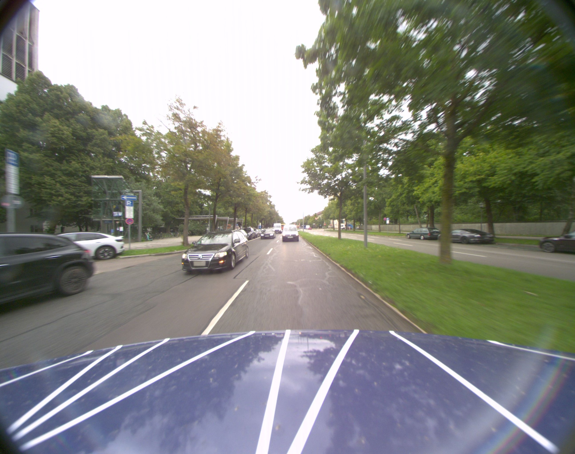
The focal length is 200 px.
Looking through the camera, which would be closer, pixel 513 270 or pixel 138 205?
pixel 513 270

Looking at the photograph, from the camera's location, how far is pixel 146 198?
87.8ft

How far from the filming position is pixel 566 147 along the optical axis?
1203 cm

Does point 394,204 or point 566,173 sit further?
point 394,204

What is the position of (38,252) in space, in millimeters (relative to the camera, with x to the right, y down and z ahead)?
(-5694, 528, 4593)

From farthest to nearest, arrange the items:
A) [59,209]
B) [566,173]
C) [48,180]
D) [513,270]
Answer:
[59,209]
[48,180]
[566,173]
[513,270]

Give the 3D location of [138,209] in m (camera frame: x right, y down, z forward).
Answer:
(-16.33, -2.18, 21.96)

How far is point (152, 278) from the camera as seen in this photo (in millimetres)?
7139

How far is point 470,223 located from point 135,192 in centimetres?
4873

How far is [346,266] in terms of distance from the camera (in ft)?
24.1

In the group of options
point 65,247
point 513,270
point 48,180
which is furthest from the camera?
point 48,180

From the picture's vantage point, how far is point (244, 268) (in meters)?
8.48

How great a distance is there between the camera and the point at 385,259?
8.31 metres

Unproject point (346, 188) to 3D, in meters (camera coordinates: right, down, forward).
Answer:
(4.71, -3.31, 16.48)

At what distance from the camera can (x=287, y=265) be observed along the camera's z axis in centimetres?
872

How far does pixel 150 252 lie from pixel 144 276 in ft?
25.9

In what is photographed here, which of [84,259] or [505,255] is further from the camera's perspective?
[505,255]

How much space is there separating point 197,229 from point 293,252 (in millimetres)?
29270

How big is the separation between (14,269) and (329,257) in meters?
9.27

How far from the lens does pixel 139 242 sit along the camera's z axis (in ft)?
72.4

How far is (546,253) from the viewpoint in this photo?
40.3ft

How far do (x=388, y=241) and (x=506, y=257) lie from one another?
10.7m

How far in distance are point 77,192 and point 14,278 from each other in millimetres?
26312
